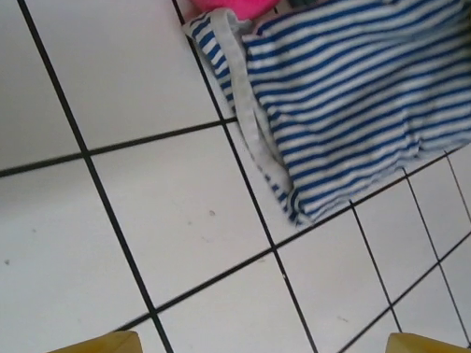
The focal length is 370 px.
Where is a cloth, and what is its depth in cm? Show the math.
Pixel: (358, 83)
Endpoints: (240, 126), (468, 16)
Size in pixels = √((468 − 240)² + (126 − 16)²) = 253 px
Actual size ≈ 17.3 cm
Depth = focal length × actual size ÷ size in pixels = 370 × 17.3 ÷ 253 = 25.3 cm
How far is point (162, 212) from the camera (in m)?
0.230
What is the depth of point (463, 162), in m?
0.472
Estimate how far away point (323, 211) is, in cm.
28.8
